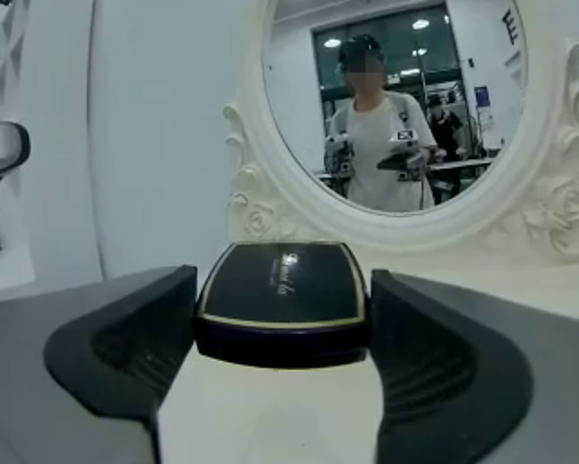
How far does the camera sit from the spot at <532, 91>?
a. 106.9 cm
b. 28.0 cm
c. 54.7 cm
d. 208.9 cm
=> b
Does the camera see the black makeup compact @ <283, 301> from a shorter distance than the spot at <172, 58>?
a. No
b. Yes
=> b
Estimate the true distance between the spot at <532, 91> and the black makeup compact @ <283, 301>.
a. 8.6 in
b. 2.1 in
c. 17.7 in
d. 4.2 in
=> c
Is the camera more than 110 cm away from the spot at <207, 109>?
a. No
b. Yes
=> a
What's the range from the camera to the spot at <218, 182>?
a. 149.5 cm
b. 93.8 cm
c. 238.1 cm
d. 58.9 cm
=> d
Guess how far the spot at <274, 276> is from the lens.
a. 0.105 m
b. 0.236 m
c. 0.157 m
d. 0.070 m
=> a
